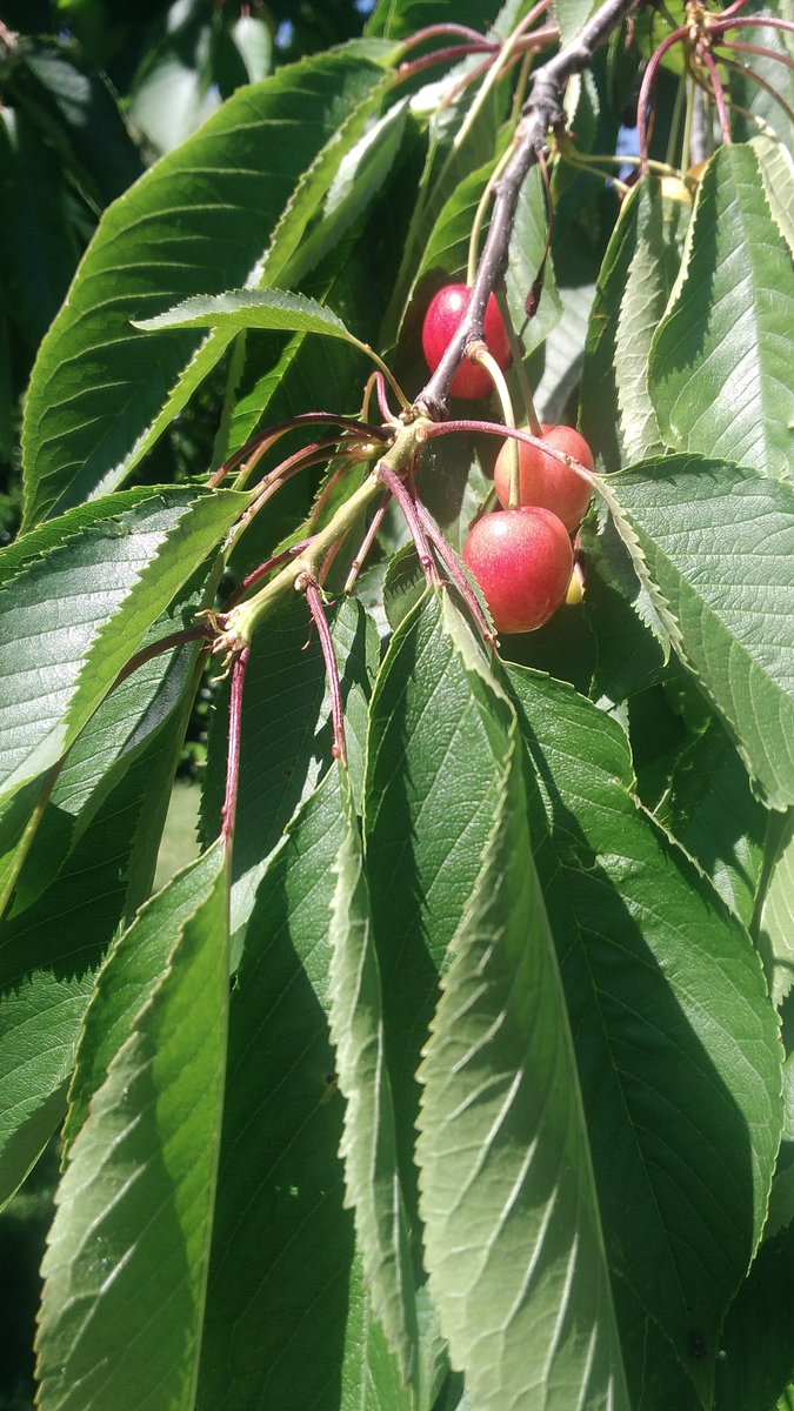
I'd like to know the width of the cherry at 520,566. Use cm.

Approximately 2.0 cm.

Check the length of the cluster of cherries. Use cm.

Approximately 5.8 cm.

